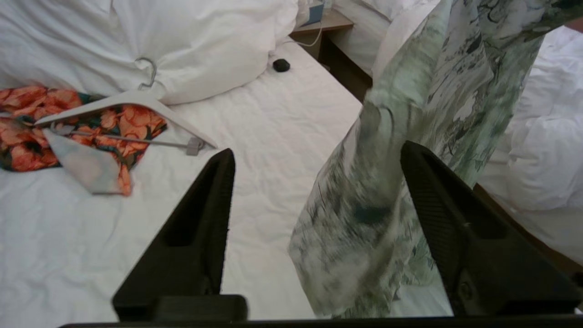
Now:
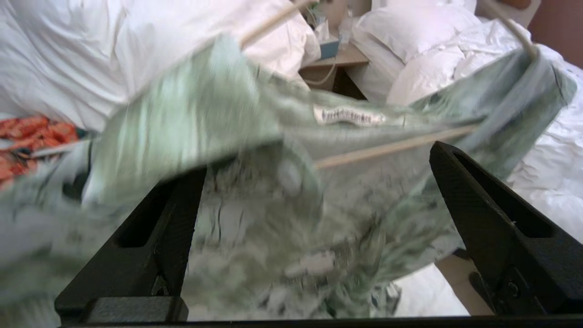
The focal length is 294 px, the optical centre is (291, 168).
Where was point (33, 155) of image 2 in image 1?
[36, 122]
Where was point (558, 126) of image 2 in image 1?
[542, 60]
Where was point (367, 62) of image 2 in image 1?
[351, 25]
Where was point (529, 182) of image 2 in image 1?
[524, 112]
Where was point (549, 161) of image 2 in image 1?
[540, 89]
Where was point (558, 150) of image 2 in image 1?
[547, 78]
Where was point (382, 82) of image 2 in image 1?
[369, 43]
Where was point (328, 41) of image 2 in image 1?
[313, 4]
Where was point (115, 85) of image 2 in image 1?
[115, 44]
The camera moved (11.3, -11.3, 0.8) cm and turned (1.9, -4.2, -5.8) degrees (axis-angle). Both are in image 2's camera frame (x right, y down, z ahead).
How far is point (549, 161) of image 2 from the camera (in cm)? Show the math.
In image 1: (540, 89)
Lens distortion: small
With the camera's turn undone = (540, 89) rotated by (-1.9, 4.2, 5.8) degrees = (584, 122)
Disparity in y = 122 - 161 = -39 px
Pixels from centre = 122 - 168 = -46 px
Depth = (focal length * move down - pixels from centre * move ahead) / disparity = (294 * (-11.3) - (-46) * 0.8) / (-39) = (-3322.2 - (-36.8)) / (-39) = -3285.4 / (-39) = 84.2 cm
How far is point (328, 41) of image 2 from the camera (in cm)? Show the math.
In image 1: (313, 4)
Lens distortion: small
With the camera's turn undone = (313, 4) rotated by (-1.9, 4.2, 5.8) degrees = (350, 19)
Disparity in x = 350 - 328 = 22 px
Pixels from centre = 350 - 291 = 59 px
Depth = (focal length * move right - pixels from centre * move ahead) / disparity = (294 * 11.3 - 59 * 0.8) / 22 = (3322.2 - 47.2) / 22 = 3275 / 22 = 148.9 cm
